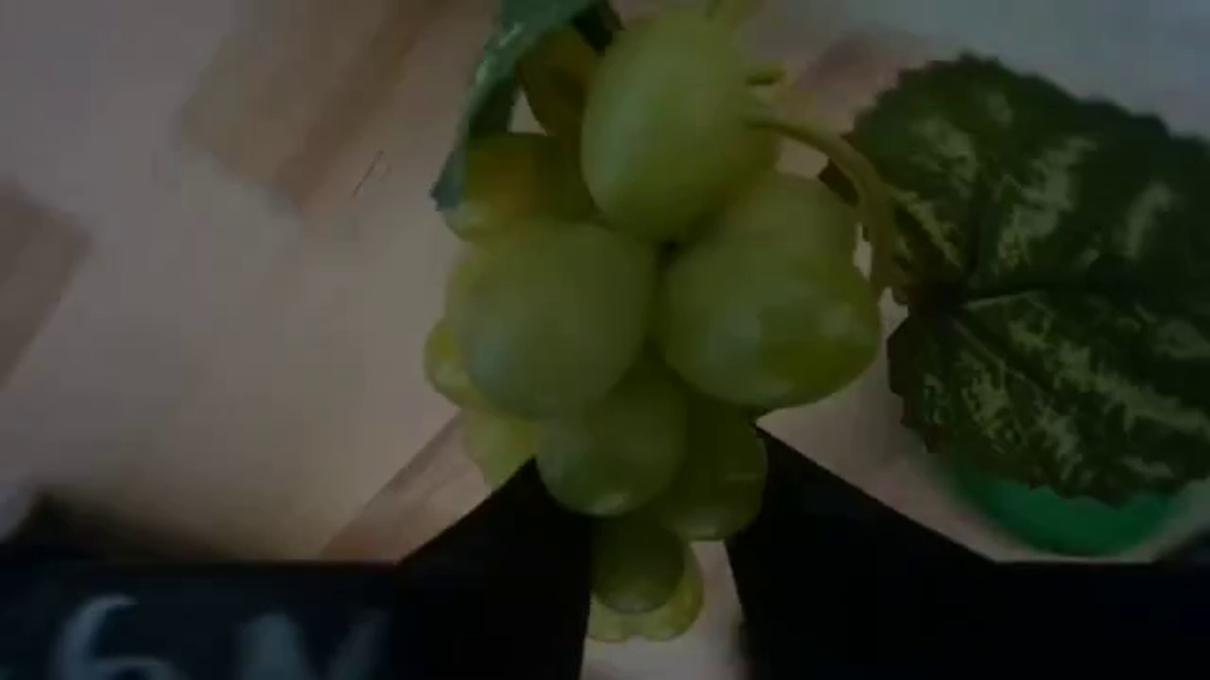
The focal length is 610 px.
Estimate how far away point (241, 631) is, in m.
0.035
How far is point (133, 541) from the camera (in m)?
0.178
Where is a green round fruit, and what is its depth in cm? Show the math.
Pixel: (553, 286)
Opposite edges: (450, 321), (647, 321)
Apparent span = 647 - 450 = 197 px
True span: about 2.4 cm
Depth = focal length * true span / apparent span = 610 * 2.4 / 197 = 7.4 cm
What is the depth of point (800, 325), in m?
0.069
